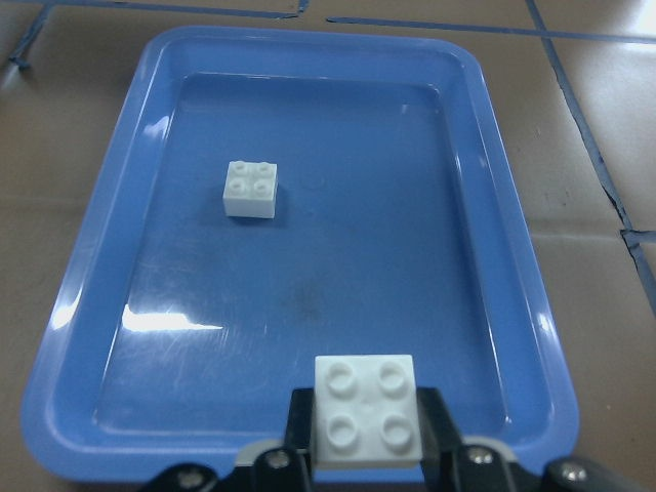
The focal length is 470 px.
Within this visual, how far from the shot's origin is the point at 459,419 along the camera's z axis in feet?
0.83

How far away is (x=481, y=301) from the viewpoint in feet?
0.96

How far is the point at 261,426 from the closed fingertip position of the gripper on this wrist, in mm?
103

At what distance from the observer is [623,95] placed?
16.74 inches

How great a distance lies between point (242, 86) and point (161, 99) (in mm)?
69

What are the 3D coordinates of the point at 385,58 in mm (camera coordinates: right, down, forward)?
(43, -154, 396)

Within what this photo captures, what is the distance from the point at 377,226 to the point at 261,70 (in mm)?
179

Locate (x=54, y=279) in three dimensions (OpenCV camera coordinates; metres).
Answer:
(-0.168, 0.022, 0.285)

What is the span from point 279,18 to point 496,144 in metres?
0.26

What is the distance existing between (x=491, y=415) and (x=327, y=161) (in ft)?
0.67

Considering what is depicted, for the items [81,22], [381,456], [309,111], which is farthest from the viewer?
[81,22]

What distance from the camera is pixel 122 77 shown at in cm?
39.5

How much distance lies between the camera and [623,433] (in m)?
0.25

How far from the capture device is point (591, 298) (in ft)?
0.99

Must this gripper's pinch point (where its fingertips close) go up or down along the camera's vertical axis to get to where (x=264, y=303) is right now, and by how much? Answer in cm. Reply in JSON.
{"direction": "up", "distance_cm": 2.4}

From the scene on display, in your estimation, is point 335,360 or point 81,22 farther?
point 81,22

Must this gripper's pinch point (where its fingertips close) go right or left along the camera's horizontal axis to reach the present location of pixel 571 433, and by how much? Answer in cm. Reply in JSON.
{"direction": "right", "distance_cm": 10.1}

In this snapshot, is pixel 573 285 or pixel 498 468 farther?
pixel 573 285

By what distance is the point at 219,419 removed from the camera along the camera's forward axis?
24.4 centimetres

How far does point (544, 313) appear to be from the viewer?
0.845 ft

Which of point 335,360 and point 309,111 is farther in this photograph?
point 309,111

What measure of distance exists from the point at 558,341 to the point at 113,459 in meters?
0.22

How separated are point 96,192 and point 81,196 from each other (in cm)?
4.5

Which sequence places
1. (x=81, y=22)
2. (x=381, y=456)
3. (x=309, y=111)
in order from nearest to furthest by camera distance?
(x=381, y=456) < (x=309, y=111) < (x=81, y=22)

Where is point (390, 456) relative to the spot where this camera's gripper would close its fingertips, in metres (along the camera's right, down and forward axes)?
(0.005, 0.002, -0.023)

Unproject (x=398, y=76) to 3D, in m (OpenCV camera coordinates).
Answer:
(0.055, -0.143, 0.406)

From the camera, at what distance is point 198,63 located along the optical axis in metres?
0.39
